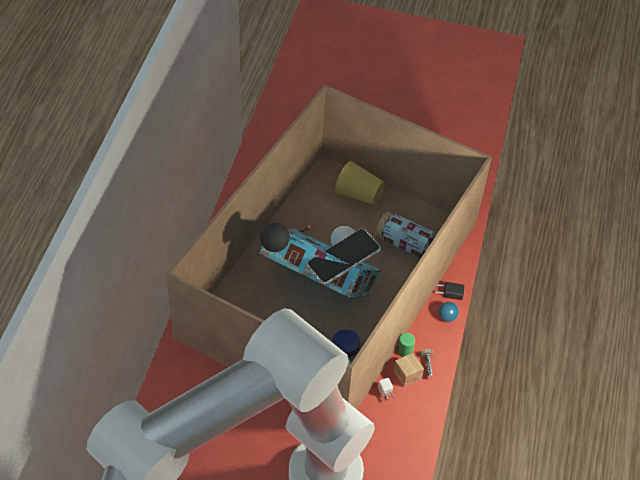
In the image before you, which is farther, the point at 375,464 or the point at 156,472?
the point at 375,464

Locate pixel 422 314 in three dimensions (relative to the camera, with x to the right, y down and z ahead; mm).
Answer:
(214, 155, 2354)

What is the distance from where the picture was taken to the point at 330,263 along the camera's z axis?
2236mm

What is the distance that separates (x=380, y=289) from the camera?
2.38m

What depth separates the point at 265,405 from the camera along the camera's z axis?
1.65m

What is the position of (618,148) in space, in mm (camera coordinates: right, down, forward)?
(948, -291, 3582)

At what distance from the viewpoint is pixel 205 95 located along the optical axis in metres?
2.94

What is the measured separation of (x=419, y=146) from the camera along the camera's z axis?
2421mm

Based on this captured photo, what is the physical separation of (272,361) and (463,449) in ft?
4.58

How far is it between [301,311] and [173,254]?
29.01 inches

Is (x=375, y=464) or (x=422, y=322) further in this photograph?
(x=422, y=322)

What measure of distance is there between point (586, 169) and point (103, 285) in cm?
171.9

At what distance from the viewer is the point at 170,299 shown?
2183 mm

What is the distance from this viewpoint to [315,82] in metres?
2.77

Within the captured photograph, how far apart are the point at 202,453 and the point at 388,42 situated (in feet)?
4.04

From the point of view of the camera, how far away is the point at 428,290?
7.686ft

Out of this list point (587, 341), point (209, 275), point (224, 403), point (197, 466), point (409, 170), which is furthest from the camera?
point (587, 341)

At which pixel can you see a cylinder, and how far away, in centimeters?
(347, 341), 227.6 centimeters

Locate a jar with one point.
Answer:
(404, 234)
